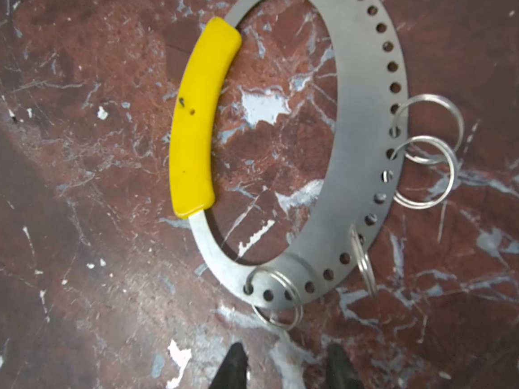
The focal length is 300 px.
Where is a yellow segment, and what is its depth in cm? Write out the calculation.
Pixel: (195, 118)
Edges: (183, 218), (218, 17)
Span in pixels = √((218 - 183)² + (218 - 17)²) = 204 px
Physical span ≈ 8.2 cm
Depth = focal length · physical span / span in pixels = 300 · 8.2 / 204 = 12.1 cm
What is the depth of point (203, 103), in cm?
12.9
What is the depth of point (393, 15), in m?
0.123
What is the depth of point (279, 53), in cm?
13.0
